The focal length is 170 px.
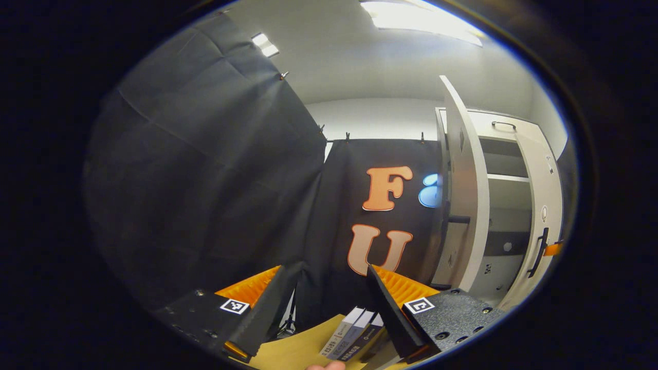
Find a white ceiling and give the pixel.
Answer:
(360, 56)

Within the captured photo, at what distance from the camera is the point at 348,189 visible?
985mm

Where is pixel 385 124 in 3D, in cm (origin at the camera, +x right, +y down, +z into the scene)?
(70.3, -86.8, 177.5)

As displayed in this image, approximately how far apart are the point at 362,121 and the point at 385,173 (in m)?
1.334

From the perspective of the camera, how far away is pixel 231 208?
0.445m

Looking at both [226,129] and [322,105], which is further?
[322,105]

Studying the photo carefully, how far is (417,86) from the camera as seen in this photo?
4.990 feet

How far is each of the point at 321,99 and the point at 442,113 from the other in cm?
249.3

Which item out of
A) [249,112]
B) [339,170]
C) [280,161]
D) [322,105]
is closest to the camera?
[249,112]

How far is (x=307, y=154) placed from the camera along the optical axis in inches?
35.50

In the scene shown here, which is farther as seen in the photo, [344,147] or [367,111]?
[367,111]

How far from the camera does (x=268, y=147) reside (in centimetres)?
60.1

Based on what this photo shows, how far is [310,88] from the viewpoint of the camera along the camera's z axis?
2.198 meters

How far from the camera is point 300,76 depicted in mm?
1967

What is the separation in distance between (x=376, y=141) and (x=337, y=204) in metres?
0.574

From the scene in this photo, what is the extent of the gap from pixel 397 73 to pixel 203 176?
2313 mm

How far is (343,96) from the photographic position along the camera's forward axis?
224.3 cm

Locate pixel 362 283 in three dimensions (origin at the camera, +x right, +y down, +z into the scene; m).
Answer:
(0.180, 0.564, 0.705)
